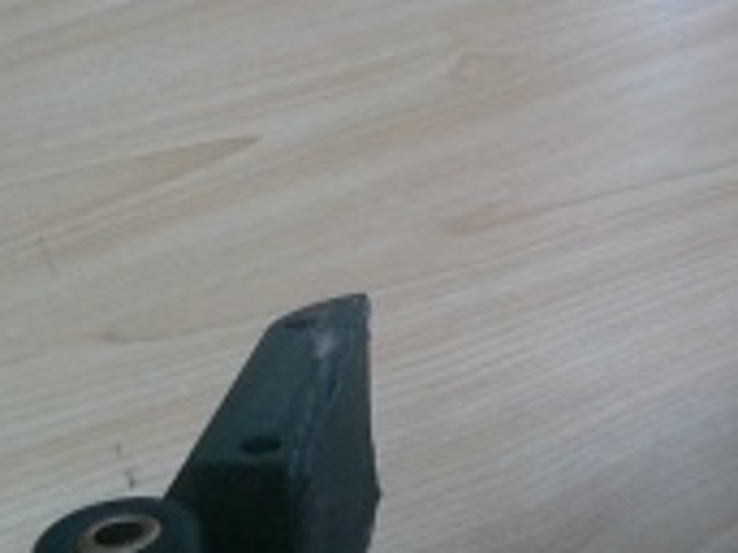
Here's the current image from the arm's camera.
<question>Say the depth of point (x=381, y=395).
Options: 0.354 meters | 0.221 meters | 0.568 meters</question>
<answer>0.221 meters</answer>
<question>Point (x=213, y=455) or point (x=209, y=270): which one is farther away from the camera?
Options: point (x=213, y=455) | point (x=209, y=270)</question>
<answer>point (x=209, y=270)</answer>
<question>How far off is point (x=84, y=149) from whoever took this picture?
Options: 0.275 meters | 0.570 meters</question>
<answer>0.275 meters</answer>
